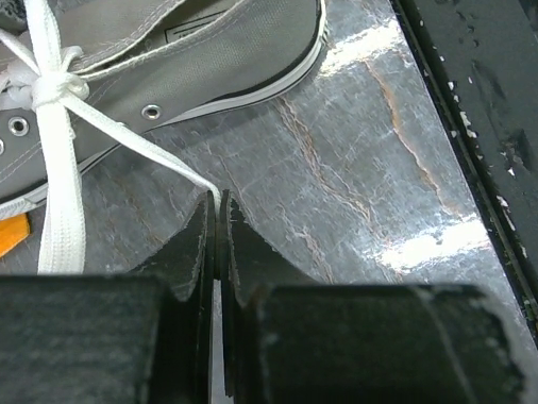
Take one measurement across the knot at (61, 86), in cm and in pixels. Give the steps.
Physical span ≈ 1.9 cm
Opposite edges: (31, 93), (84, 81)
Span in pixels = sqrt((84 - 31)^2 + (93 - 81)^2) = 54 px
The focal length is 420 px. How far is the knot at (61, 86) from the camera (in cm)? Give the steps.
Distance = focal length * physical span / span in pixels = 420 * 1.9 / 54 = 14.8 cm
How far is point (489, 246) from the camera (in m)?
0.18
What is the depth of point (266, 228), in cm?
20.4
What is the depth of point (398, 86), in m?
0.19
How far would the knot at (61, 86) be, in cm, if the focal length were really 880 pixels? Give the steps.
Distance = focal length * physical span / span in pixels = 880 * 1.9 / 54 = 31.0 cm
